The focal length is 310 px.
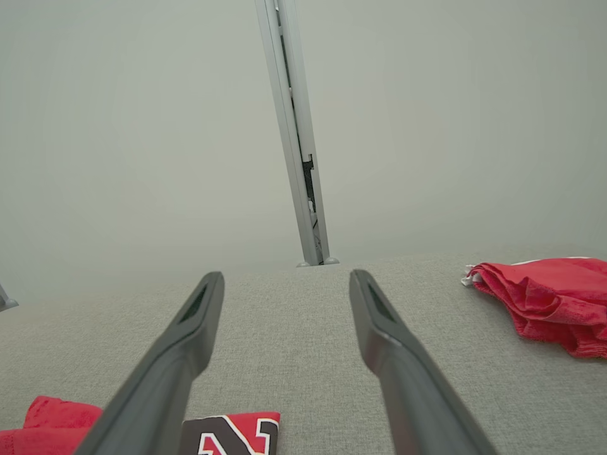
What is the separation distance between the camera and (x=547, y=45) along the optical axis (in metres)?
0.581

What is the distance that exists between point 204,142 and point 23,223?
58.7 centimetres

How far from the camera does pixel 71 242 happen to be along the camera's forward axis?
808mm

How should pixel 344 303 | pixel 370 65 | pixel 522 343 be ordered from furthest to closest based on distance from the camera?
1. pixel 370 65
2. pixel 344 303
3. pixel 522 343

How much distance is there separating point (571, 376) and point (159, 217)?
2.565ft

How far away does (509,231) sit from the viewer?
0.717 meters

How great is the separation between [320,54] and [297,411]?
61.9 centimetres

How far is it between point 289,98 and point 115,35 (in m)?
0.388

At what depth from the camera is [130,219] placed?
0.772 metres

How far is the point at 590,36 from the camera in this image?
56.9 cm

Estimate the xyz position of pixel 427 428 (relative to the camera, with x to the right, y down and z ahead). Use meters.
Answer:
(0.023, 0.037, 0.058)

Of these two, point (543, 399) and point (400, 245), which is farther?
point (400, 245)

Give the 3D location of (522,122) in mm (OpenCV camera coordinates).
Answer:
(432, -207, 633)

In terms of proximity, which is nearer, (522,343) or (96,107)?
(522,343)

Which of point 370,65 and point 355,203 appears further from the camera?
point 355,203

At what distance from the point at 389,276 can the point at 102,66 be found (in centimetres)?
72.2

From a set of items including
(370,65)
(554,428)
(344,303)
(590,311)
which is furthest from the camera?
(370,65)

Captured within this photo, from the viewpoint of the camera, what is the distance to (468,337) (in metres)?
0.290

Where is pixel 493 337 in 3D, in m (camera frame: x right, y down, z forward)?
(0.169, 0.098, 0.287)

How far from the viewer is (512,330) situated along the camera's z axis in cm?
29.3

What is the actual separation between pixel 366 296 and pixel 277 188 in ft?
2.097

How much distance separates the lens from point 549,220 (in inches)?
27.52

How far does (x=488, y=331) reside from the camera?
11.61 inches
